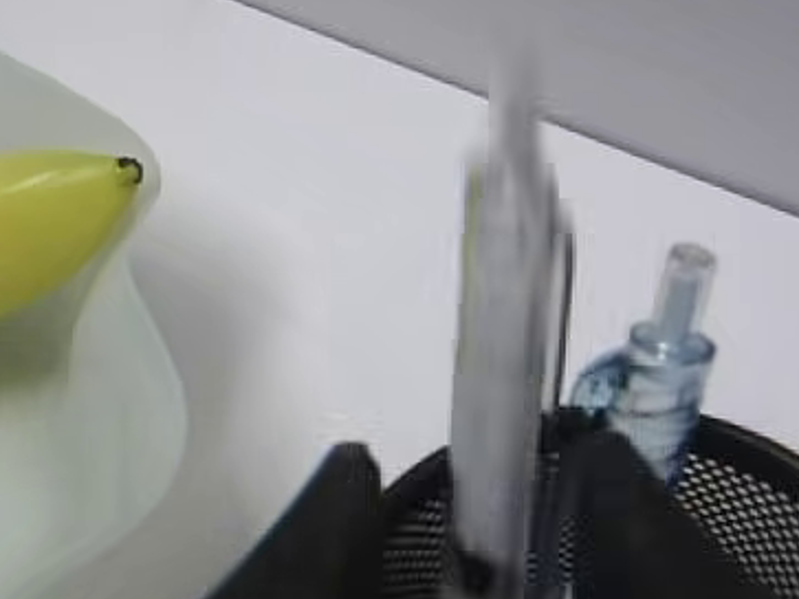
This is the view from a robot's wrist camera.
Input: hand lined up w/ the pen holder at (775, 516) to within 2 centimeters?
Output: nope
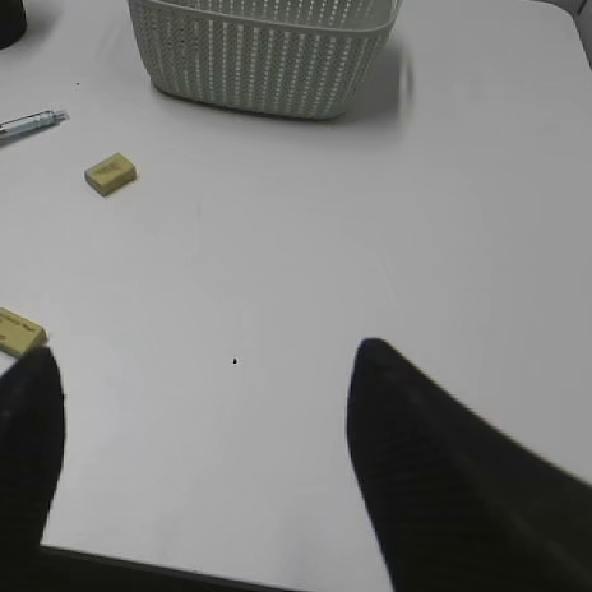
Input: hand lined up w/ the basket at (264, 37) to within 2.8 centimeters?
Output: nope
